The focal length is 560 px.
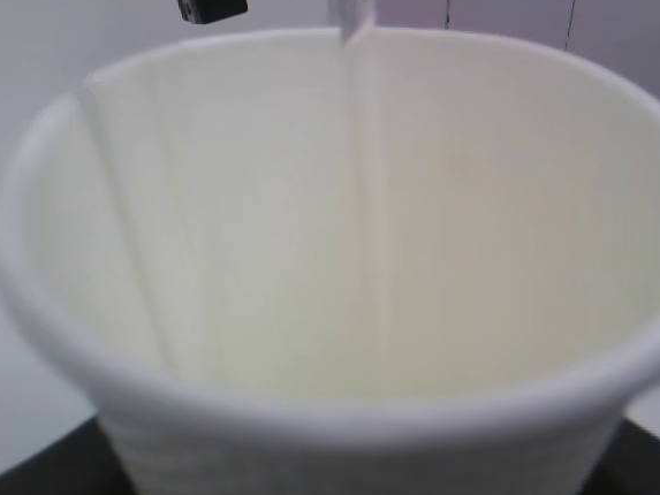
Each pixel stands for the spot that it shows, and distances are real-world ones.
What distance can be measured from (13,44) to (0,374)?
0.380 metres

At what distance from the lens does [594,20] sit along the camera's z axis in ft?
6.591

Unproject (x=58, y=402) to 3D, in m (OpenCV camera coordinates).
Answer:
(-0.155, 0.088, 0.332)

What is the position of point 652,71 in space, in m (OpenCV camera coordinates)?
(1.220, -0.665, 2.116)

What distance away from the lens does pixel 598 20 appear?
6.590ft

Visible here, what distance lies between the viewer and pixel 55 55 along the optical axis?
61.2cm

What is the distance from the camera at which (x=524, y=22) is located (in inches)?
78.91

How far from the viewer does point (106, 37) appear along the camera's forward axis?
2.127ft

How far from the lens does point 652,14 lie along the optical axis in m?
2.001

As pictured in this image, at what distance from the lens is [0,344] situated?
0.373 metres

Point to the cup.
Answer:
(344, 263)

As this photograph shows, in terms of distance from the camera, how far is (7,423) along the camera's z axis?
32.0 centimetres
